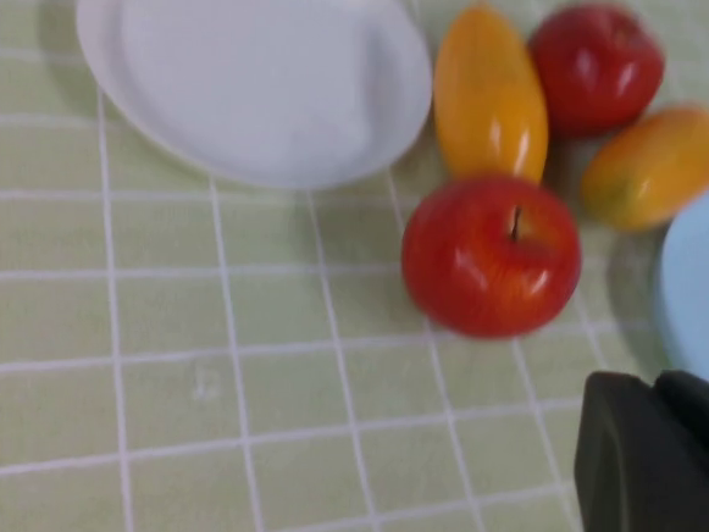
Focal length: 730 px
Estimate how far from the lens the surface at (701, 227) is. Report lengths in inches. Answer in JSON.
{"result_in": 16.4}

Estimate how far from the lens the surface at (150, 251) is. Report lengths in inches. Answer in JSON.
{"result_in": 13.0}

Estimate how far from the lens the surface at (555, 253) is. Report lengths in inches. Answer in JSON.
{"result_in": 12.4}

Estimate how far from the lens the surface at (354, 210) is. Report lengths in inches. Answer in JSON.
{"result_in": 14.7}

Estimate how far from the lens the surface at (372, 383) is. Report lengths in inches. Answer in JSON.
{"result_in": 13.2}

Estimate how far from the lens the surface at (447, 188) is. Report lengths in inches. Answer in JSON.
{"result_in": 13.3}

